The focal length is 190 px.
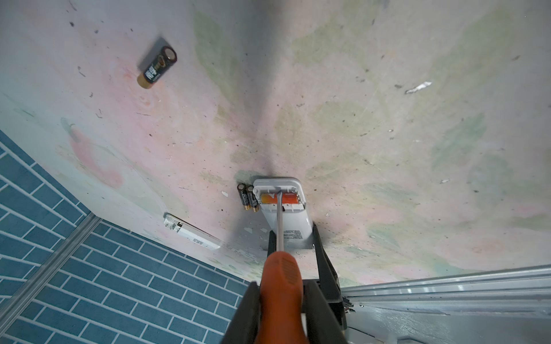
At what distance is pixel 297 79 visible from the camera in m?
0.123

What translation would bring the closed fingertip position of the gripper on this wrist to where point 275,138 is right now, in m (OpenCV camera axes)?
(-0.003, -0.084, 0.071)

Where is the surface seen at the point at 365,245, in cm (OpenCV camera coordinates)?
(11.3, 8.0, 25.7)

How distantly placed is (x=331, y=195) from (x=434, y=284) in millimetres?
236

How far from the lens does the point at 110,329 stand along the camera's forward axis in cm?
60.5

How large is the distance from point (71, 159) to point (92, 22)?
0.322m

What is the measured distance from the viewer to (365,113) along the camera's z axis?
0.415ft

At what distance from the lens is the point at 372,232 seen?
23.0 centimetres

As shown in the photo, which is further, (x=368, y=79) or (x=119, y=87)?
(x=119, y=87)

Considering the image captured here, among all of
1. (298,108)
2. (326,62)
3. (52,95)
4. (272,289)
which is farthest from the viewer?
(52,95)

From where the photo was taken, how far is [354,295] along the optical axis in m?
0.446

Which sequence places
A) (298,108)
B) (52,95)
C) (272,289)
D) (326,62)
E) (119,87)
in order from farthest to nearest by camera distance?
(52,95) → (119,87) → (298,108) → (326,62) → (272,289)

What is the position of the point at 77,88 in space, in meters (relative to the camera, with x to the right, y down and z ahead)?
(-0.203, -0.086, 0.194)

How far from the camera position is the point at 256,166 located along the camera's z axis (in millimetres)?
202

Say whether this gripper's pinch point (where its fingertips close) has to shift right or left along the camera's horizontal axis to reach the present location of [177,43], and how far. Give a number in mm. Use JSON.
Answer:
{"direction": "left", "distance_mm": 68}

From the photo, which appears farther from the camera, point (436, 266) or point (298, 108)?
point (436, 266)

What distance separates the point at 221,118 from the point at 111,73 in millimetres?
102

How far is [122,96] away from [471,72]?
0.853ft

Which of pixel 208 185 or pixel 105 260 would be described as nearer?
pixel 208 185

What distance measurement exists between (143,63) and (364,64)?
0.160 meters

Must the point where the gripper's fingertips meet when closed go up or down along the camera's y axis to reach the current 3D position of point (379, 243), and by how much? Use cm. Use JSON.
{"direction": "down", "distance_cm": 2.4}

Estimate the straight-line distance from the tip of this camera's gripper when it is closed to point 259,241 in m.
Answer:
0.284

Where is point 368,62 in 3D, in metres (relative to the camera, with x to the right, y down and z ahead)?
(0.048, -0.060, 0.105)

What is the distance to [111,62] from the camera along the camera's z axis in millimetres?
157

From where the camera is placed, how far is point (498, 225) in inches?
6.44

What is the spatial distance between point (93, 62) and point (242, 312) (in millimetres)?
219

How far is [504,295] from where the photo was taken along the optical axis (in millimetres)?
245
